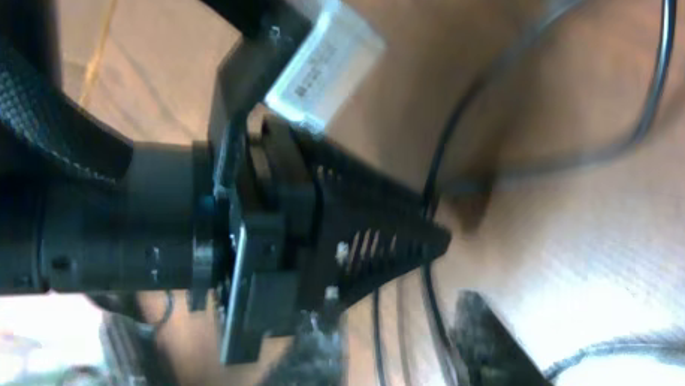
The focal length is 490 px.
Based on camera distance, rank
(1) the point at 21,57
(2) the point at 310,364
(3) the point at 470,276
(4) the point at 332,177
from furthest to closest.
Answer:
(3) the point at 470,276 > (4) the point at 332,177 > (1) the point at 21,57 > (2) the point at 310,364

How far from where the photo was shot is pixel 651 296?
17.3 cm

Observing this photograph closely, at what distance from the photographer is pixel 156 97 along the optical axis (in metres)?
0.577

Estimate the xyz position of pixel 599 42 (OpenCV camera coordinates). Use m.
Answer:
(0.109, -0.064, 0.193)

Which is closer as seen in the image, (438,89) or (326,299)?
(326,299)

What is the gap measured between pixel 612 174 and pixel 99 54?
78.4 centimetres

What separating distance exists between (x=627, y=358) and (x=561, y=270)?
0.041 metres

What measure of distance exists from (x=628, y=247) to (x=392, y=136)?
14.3cm

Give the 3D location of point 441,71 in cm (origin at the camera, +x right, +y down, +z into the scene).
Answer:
(5.4, -6.6, 25.8)

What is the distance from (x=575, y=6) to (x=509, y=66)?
3.9cm

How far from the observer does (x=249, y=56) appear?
155mm

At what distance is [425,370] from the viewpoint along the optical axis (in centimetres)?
25.4

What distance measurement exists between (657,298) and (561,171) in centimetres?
6.2

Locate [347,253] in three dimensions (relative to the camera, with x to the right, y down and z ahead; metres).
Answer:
(0.002, 0.023, 0.188)

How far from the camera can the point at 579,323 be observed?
19.3 centimetres

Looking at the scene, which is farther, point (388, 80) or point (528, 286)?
point (388, 80)

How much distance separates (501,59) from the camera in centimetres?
22.9

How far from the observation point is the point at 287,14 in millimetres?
148

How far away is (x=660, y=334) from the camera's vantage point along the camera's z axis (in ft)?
0.558

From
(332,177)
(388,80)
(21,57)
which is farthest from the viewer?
(388,80)

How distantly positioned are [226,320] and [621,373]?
0.150m

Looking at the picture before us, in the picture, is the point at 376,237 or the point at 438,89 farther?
the point at 438,89

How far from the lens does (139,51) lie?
637mm
